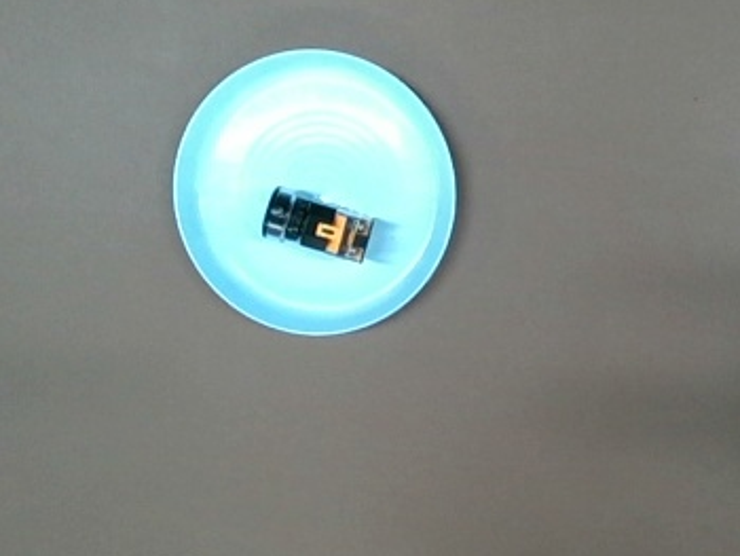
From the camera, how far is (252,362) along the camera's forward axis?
58.7 centimetres

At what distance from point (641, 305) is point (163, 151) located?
1.114 ft

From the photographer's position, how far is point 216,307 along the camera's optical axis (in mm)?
587

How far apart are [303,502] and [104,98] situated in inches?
12.11

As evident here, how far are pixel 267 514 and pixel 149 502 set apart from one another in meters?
0.085

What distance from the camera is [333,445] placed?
0.585m

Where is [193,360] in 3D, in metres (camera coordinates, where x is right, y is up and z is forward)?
(-0.120, -0.058, 0.594)

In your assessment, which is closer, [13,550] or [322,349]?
[322,349]

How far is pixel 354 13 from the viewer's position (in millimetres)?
549

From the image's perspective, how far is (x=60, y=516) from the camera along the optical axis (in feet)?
2.043

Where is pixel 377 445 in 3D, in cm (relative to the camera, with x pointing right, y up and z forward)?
(0.6, -11.8, 57.9)

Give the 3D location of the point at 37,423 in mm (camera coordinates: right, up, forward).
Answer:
(-232, -104, 617)

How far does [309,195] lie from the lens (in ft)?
1.848

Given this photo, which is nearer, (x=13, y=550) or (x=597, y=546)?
(x=597, y=546)

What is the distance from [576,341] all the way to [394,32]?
0.785 ft

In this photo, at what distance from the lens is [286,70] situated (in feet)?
1.802

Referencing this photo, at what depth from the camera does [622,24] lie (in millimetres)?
521

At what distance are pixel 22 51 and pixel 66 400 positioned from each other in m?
0.239

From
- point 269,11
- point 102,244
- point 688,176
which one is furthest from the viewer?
point 102,244

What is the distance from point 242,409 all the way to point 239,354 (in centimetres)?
3.9

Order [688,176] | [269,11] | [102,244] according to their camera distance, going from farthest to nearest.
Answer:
[102,244]
[269,11]
[688,176]

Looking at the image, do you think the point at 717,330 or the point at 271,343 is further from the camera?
the point at 271,343

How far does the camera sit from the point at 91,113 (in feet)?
1.920
